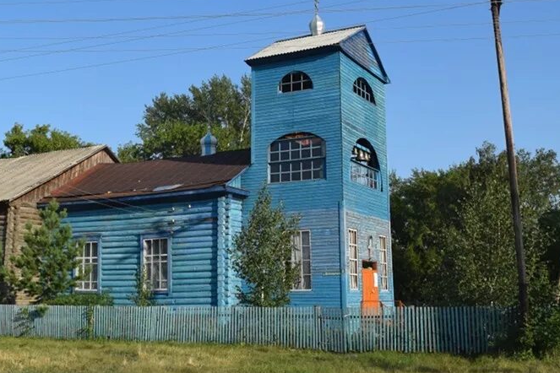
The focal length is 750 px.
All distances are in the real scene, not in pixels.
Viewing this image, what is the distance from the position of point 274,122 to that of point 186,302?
6.76 metres

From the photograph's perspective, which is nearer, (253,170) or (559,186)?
(253,170)

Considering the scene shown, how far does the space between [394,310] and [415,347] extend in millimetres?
1018

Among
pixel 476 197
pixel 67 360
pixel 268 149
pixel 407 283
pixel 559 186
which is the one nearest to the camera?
pixel 67 360

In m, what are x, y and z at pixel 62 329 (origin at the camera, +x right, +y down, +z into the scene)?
(-6.59, 4.35, 22.58)

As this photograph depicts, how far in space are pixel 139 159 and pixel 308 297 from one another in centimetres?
3266

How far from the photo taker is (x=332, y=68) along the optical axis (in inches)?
987

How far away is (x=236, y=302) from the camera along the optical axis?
79.8 feet

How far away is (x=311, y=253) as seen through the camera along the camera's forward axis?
944 inches

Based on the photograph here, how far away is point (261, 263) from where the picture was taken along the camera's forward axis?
68.6ft

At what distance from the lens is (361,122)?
2634 centimetres

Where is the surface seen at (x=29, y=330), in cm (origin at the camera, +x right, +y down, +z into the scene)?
(-774, 446, 2298)

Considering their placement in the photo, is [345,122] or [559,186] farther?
[559,186]

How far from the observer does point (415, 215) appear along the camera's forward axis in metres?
47.9

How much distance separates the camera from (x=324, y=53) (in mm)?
25238

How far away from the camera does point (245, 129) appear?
2376 inches

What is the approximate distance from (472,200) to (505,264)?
7.41ft

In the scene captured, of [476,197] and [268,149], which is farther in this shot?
[268,149]

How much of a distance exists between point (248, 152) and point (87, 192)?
247 inches

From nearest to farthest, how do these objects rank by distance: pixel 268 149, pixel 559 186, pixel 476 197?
pixel 476 197, pixel 268 149, pixel 559 186

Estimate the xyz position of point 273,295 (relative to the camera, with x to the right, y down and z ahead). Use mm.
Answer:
(-197, 3034, 21018)

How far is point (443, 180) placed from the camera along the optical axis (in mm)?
47406

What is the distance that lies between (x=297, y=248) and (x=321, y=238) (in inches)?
33.0
